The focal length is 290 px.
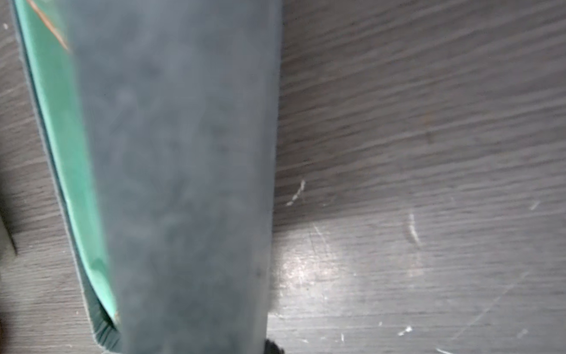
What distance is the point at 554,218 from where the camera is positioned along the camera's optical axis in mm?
107

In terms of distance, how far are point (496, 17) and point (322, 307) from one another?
0.110 m

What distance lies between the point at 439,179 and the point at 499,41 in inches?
1.54

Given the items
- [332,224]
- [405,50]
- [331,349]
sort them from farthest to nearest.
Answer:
1. [331,349]
2. [332,224]
3. [405,50]

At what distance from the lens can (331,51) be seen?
0.097 meters

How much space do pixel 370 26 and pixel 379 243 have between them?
70mm

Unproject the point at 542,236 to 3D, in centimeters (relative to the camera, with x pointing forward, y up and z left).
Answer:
(11.0, -1.9, -8.3)

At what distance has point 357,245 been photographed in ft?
0.390

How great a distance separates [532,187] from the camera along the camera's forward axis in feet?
0.345

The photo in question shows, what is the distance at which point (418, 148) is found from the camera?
105 mm

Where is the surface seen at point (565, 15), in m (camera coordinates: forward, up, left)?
(0.091, 0.039, -0.072)

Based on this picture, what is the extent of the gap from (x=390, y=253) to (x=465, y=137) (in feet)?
0.148

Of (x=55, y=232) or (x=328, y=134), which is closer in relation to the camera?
(x=328, y=134)

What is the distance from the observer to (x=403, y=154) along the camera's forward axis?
0.347 feet

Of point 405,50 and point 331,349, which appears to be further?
point 331,349

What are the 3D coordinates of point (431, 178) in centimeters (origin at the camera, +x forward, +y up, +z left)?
(10.7, -0.1, -4.9)

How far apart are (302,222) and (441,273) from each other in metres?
0.054

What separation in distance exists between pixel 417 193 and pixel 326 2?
66mm

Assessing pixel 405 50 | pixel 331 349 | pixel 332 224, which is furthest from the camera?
pixel 331 349

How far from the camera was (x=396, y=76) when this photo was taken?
0.098m

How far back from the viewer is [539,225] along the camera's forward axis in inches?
4.28

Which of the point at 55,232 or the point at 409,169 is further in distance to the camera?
the point at 55,232

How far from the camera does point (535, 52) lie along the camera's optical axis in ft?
0.307
